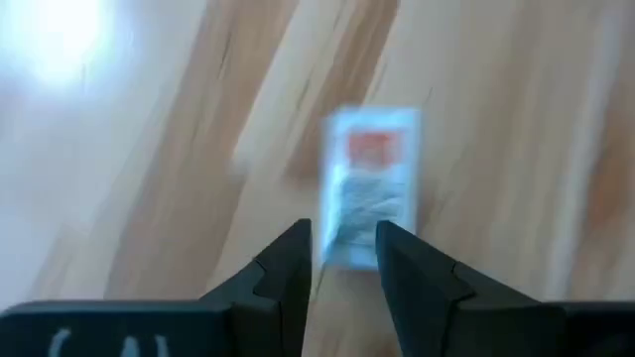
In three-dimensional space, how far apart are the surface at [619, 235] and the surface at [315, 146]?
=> about 11.4 centimeters
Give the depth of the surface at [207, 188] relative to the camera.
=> about 13.2 centimeters
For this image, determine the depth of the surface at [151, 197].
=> about 13.4 centimeters
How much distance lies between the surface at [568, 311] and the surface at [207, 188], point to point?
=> about 12.2 centimeters
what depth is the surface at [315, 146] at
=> about 13.2 centimeters
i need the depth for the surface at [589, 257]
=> about 11.1 centimeters
